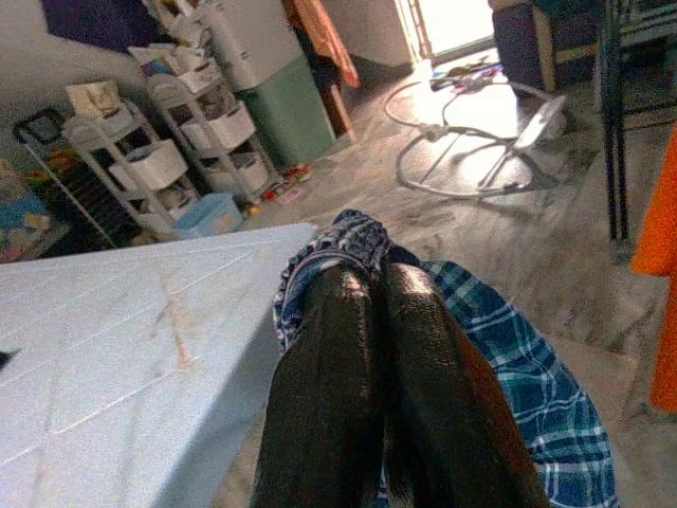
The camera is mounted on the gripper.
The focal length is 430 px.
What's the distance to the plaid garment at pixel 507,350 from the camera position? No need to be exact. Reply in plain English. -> The plaid garment at pixel 507,350 has a depth from the camera of 12 centimetres.
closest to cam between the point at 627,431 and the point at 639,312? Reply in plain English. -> In this photo, of the point at 627,431 and the point at 639,312, the one closer to the camera is the point at 627,431.
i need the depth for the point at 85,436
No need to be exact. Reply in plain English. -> In this image, the depth of the point at 85,436 is roughly 29 centimetres.
